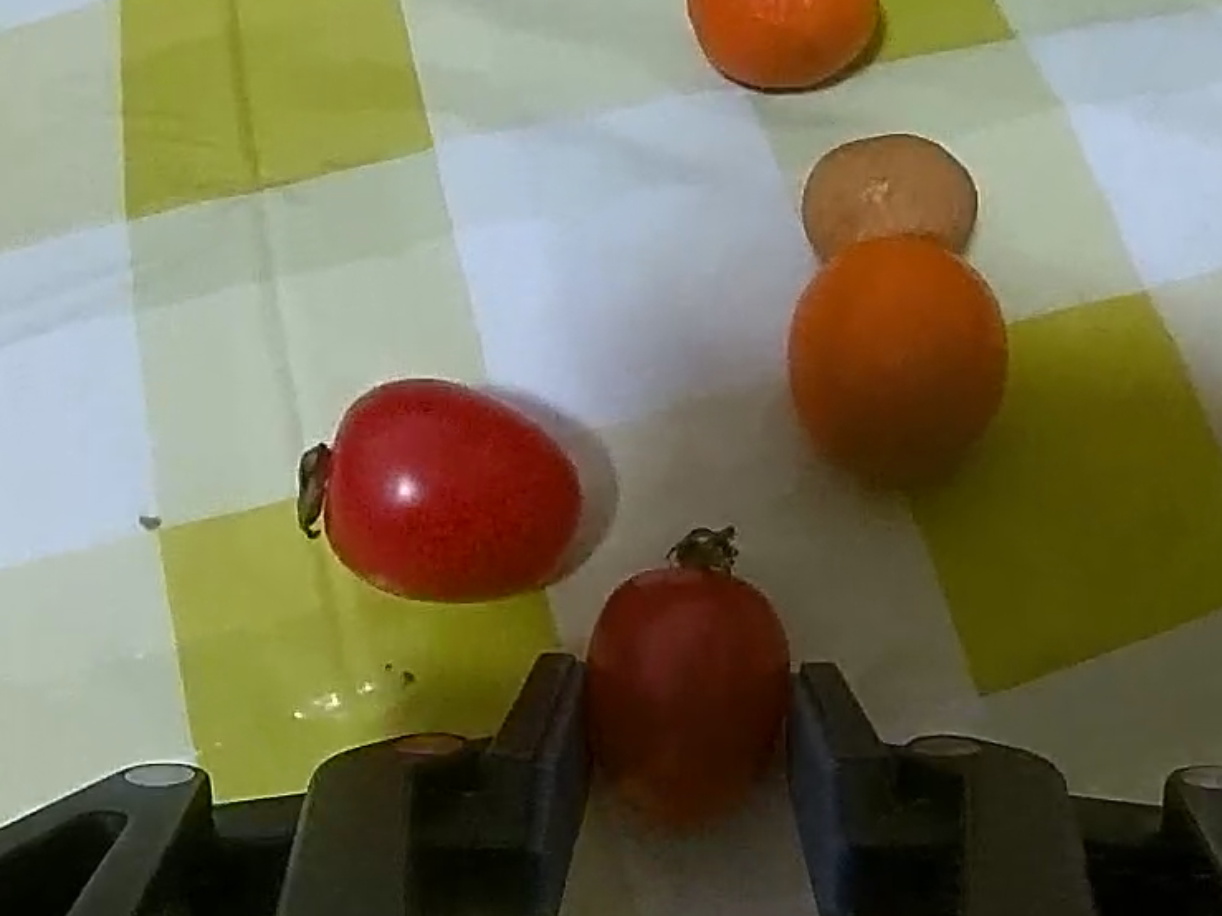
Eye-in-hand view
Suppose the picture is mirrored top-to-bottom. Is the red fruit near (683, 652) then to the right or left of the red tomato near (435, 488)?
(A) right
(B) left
(A) right
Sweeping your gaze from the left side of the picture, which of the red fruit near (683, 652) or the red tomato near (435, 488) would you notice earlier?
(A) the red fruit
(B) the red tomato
(B) the red tomato
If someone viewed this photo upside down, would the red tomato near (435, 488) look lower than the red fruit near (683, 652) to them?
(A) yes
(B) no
(A) yes
